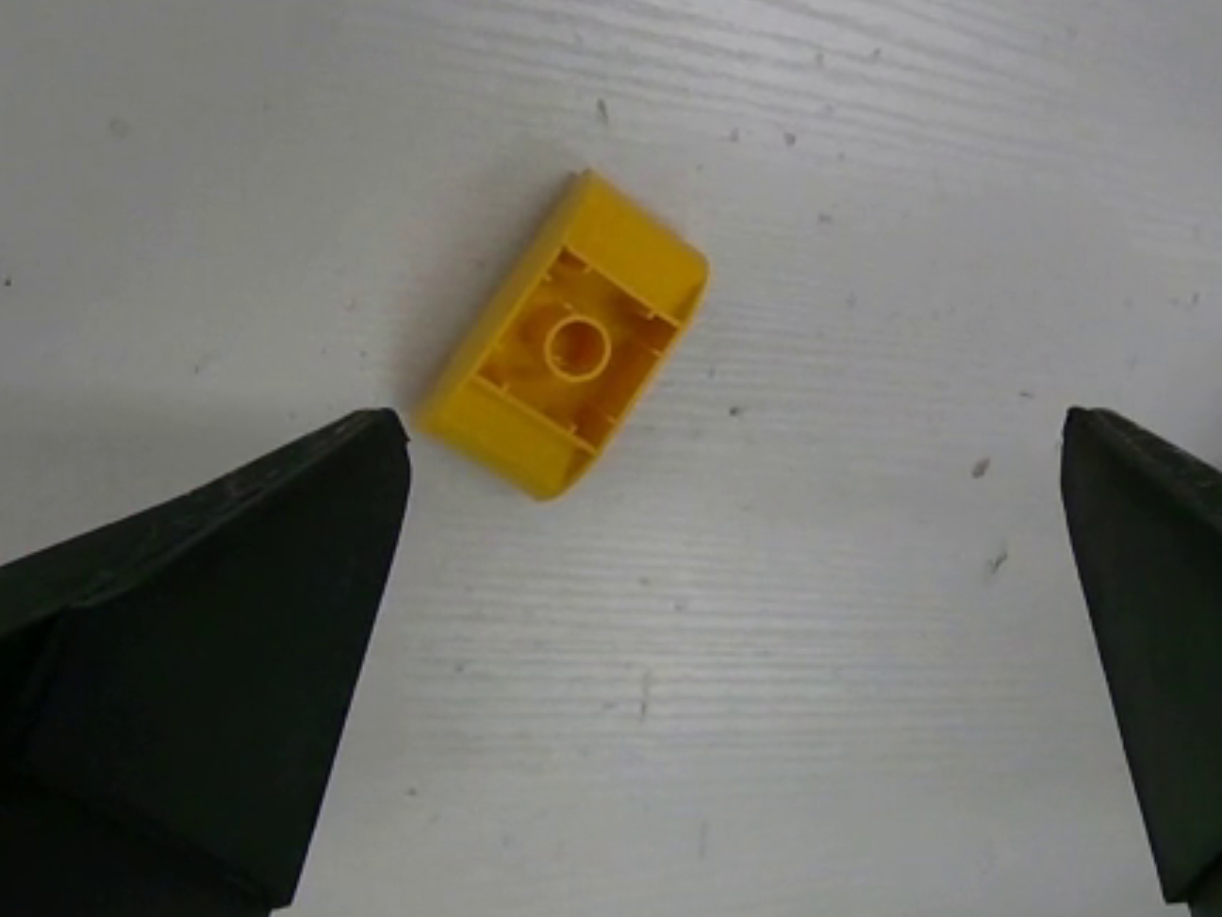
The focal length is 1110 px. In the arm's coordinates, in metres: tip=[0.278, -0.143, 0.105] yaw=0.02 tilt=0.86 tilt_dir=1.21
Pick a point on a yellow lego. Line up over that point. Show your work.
Yellow lego: at (595, 304)
Where the gripper would land: (589, 360)
Offset right in the image ≈ 0.002 m
Offset up in the image ≈ 0.011 m
Image right, in the arm's axes = (cos(yaw), sin(yaw)) = (cos(0.02), sin(0.02)) = (1.000, 0.020)
Image up, in the arm's axes = (-sin(yaw), cos(yaw)) = (-0.020, 1.000)
Move = offset right × image right + offset up × image up = 0.002 × (1.000, 0.020) + 0.011 × (-0.020, 1.000) = (0.002, 0.011) m
New position = tip + move = (0.278, -0.143) + (0.002, 0.011) = (0.280, -0.132) m
Distance to move = √(0.002² + 0.011²) = 0.011 m
Lined up to begin with (within 0.02 m)? 0.011 < 0.02, so yes
